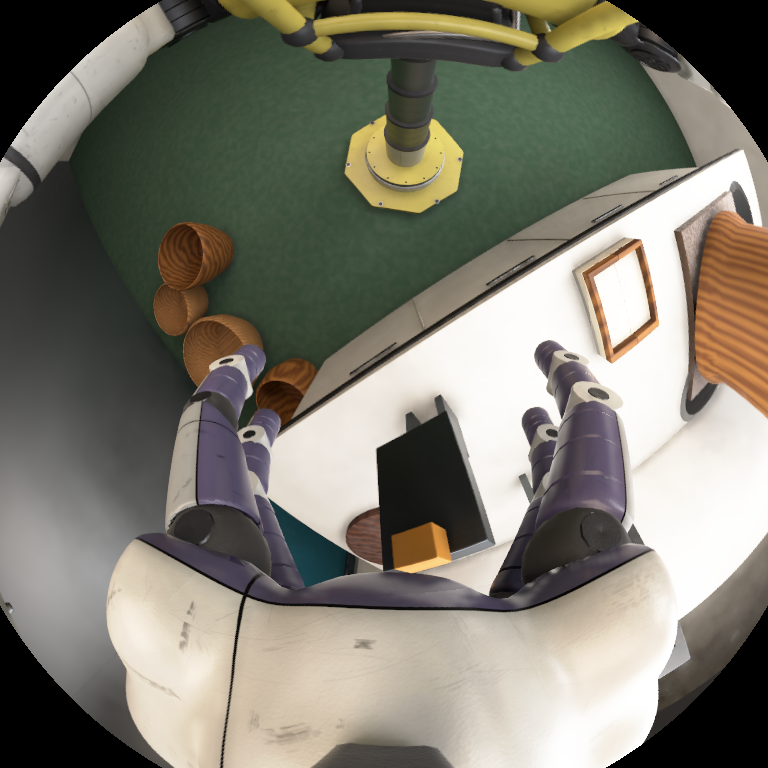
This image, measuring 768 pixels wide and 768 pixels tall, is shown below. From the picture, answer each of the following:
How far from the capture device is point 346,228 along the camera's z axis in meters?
1.197

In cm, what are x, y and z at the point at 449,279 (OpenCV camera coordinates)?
(31.4, -50.0, 118.8)

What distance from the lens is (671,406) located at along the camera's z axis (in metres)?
0.549

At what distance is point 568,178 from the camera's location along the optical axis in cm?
93.9

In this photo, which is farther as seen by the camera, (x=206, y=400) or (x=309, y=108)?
(x=309, y=108)

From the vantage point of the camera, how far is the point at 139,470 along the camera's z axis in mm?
990

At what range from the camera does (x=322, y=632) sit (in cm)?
2.5

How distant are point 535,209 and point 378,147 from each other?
34.52 inches

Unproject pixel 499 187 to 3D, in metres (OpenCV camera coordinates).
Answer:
(0.602, -1.024, 1.038)

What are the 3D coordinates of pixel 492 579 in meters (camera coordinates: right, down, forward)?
(0.417, 0.751, 0.775)

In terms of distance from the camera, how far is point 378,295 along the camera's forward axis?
136.2 cm

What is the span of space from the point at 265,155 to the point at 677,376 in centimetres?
208.4

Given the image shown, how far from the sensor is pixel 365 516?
749 millimetres

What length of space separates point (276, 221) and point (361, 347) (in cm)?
85.4

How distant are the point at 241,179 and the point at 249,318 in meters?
0.853

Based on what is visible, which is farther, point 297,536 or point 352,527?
point 297,536

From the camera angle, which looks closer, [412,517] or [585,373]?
[585,373]

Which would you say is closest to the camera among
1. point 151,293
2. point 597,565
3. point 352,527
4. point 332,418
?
point 597,565

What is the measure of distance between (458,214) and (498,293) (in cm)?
98.2

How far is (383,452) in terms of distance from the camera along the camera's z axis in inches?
15.86

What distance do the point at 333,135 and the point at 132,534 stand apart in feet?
7.511

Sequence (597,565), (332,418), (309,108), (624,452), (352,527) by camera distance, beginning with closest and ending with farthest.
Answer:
(597,565)
(624,452)
(332,418)
(352,527)
(309,108)

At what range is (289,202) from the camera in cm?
112.4
